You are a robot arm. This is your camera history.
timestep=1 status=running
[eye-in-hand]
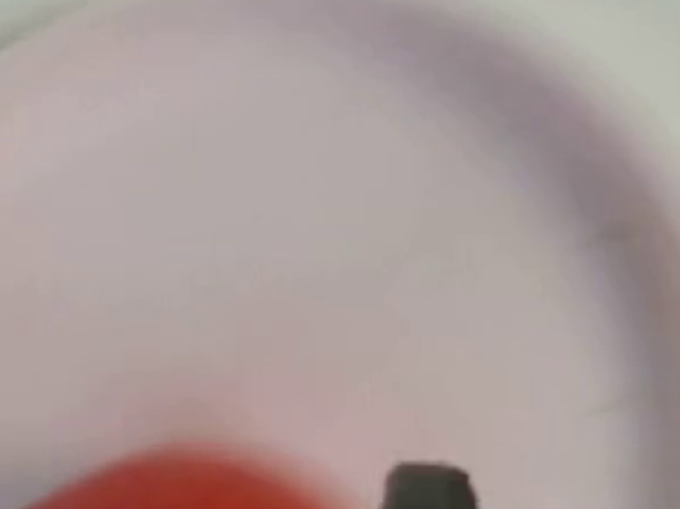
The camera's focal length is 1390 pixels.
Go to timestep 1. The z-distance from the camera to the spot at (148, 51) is 267 millimetres.
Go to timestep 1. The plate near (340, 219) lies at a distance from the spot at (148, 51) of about 49 millimetres.
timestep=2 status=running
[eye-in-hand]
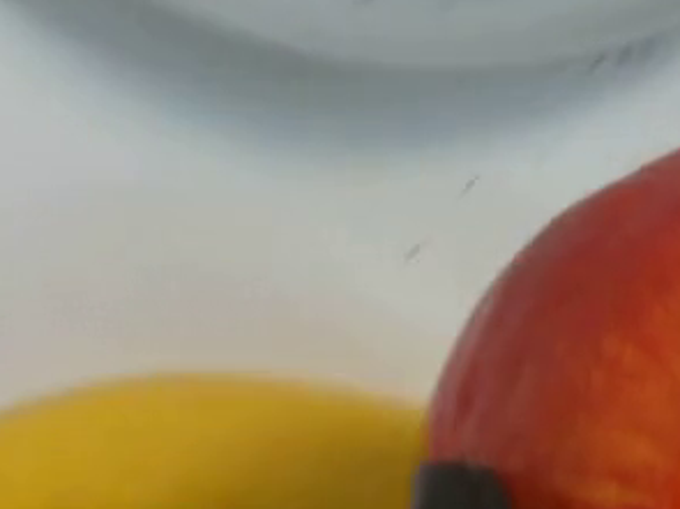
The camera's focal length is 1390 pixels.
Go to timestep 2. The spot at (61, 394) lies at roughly 237 millimetres from the camera.
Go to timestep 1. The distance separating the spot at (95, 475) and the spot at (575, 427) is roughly 91 millimetres.
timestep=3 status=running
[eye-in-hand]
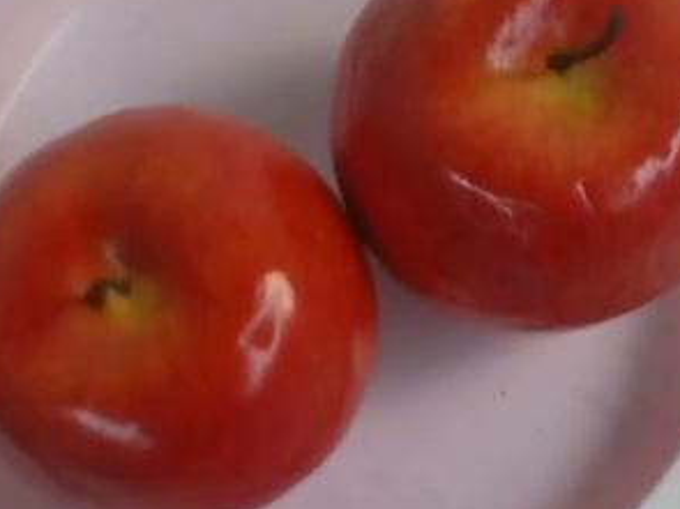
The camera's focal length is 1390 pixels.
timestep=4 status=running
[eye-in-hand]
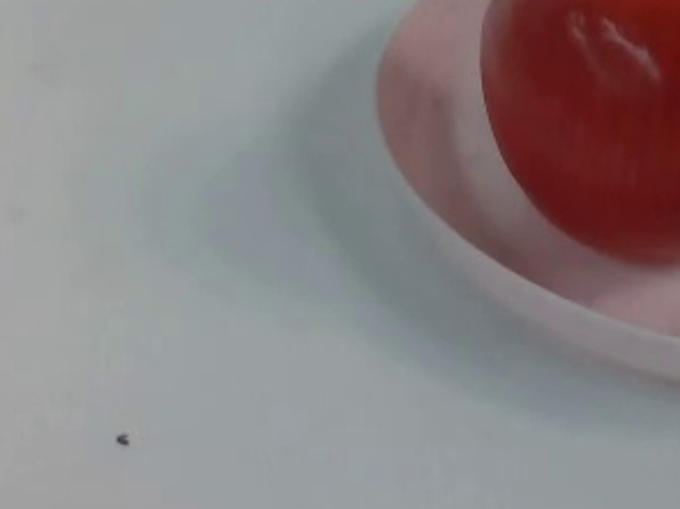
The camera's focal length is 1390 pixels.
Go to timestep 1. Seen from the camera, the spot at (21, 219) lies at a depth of 280 millimetres.
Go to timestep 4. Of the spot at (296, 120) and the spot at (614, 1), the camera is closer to the spot at (614, 1).
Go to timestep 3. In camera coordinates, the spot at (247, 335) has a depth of 239 millimetres.
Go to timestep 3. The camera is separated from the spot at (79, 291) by 244 millimetres.
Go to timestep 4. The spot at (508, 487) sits 269 millimetres from the camera.
